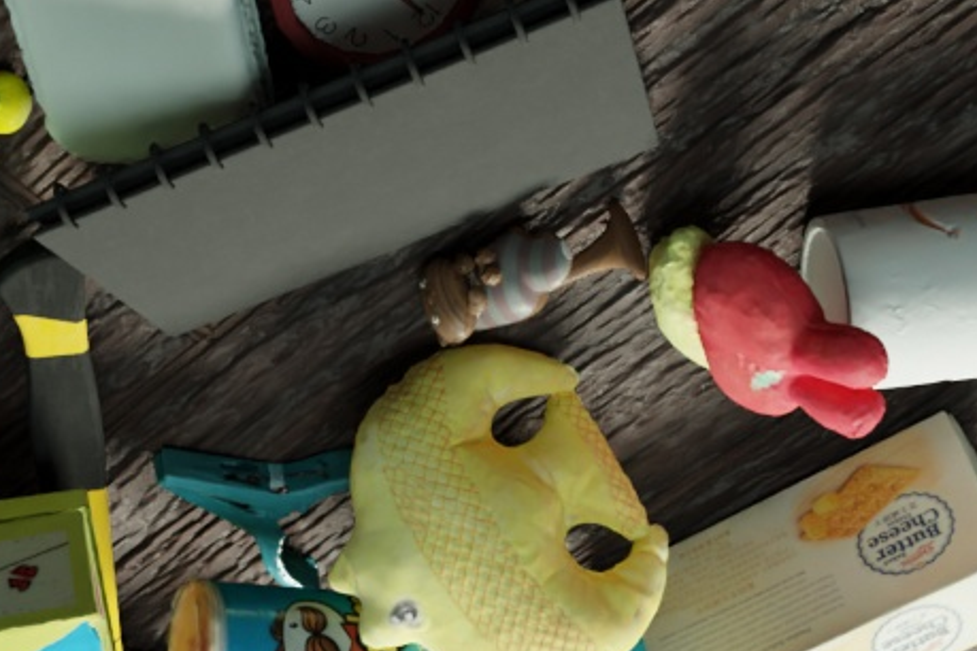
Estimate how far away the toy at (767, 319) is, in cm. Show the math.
Endpoints: (656, 245), (875, 428)
Actual size ≈ 12.4 cm
Size in the image = √((875 − 656)² + (428 − 245)²) = 285 px
Focal length ≈ 1950 px
Depth = focal length × actual size / size in the image = 1950 × 12.4 / 285 = 84.8 cm
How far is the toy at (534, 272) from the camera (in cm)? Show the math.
Endpoints: (423, 308), (637, 231)
Actual size ≈ 10.1 cm
Size in the image = √((637 − 423)² + (308 − 231)²) = 227 px
Depth = focal length × actual size / size in the image = 1950 × 10.1 / 227 = 86.8 cm
